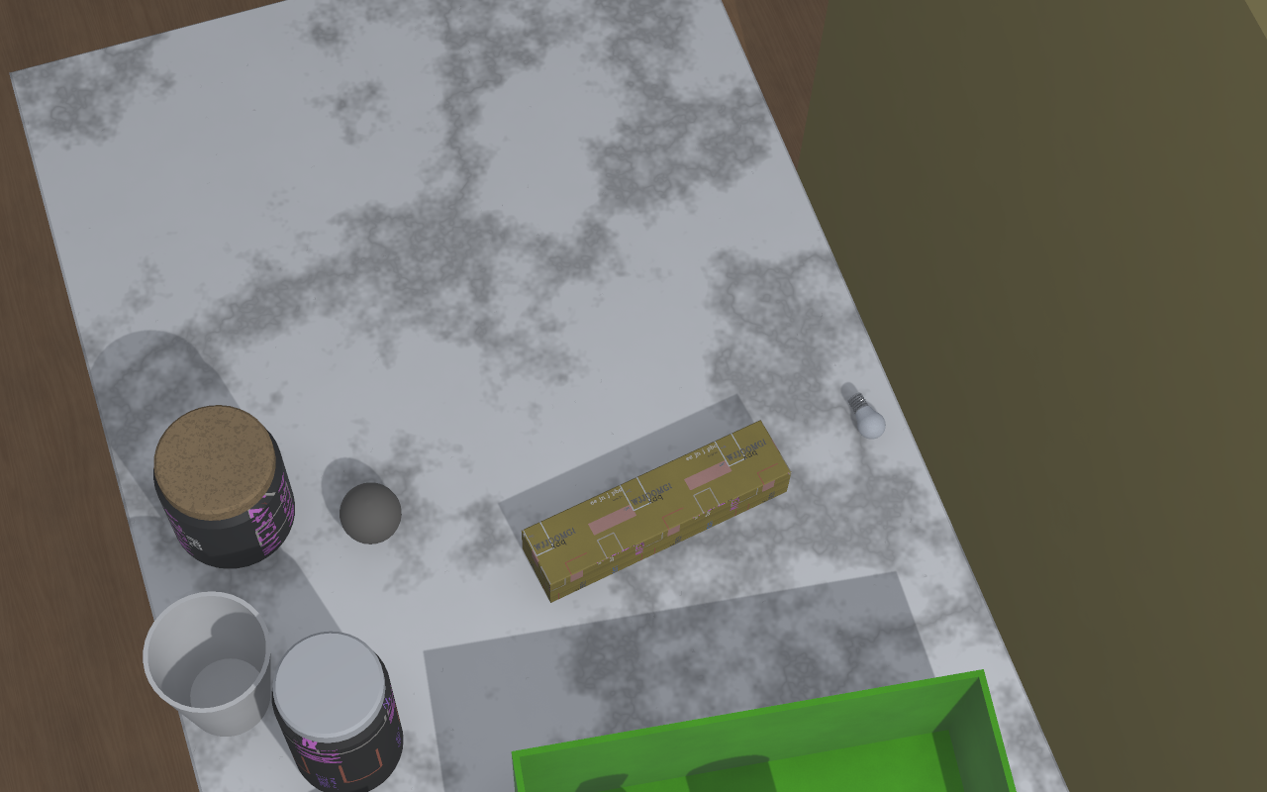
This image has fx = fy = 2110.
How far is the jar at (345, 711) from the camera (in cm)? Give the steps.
True size ~ 7.2 cm
Endpoints: (280, 728), (394, 699)
Size in the image = sqrt((394 - 280)**2 + (728 - 699)**2) = 118 px
Distance = focal length * true size / size in the image = 2110 * 7.2 / 118 = 128.7 cm
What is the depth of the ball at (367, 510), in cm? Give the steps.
True size ~ 4.2 cm
Endpoints: (348, 491), (392, 535)
Size in the image = sqrt((392 - 348)**2 + (535 - 491)**2) = 62 px
Distance = focal length * true size / size in the image = 2110 * 4.2 / 62 = 142.9 cm
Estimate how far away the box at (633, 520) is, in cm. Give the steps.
True size ~ 19.1 cm
Endpoints: (532, 568), (779, 452)
Size in the image = sqrt((779 - 532)**2 + (568 - 452)**2) = 273 px
Distance = focal length * true size / size in the image = 2110 * 19.1 / 273 = 147.6 cm
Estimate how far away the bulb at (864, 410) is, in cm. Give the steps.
True size ~ 3.5 cm
Endpoints: (856, 394), (877, 437)
Size in the image = sqrt((877 - 856)**2 + (437 - 394)**2) = 48 px
Distance = focal length * true size / size in the image = 2110 * 3.5 / 48 = 153.9 cm
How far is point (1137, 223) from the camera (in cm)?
144.8
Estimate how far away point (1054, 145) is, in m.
1.548
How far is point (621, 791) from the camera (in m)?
1.404
